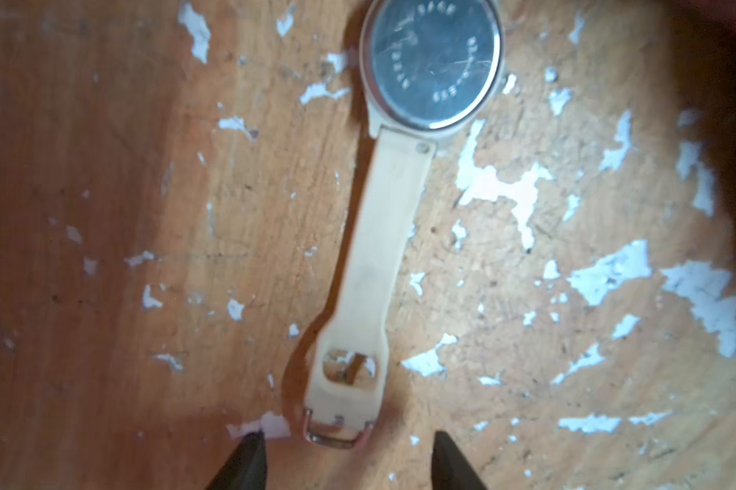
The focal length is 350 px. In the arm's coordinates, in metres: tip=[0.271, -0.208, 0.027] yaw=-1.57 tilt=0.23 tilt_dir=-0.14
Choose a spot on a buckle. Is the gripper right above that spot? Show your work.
Buckle: pixel (336, 441)
Where the gripper would land: (345, 420)
Error right in the picture ≈ -0.002 m
Error up in the picture ≈ -0.007 m
Picture right, in the arm's axes = (cos(yaw), sin(yaw)) = (cos(-1.57), sin(-1.57)) = (0.001, -1.000)
Picture up, in the arm's axes = (-sin(yaw), cos(yaw)) = (1.000, 0.001)
Move = error right · picture right + error up · picture up = -0.002 · (0.001, -1.000) + (-0.007) · (1.000, 0.001) = (-0.007, 0.002) m
New position = tip + move = (0.271, -0.208) + (-0.007, 0.002) = (0.264, -0.206) m
Distance to move = √((-0.007)² + 0.002²) = 0.007 m
Lined up (within 0.02 m)? 0.007 < 0.02, so yes
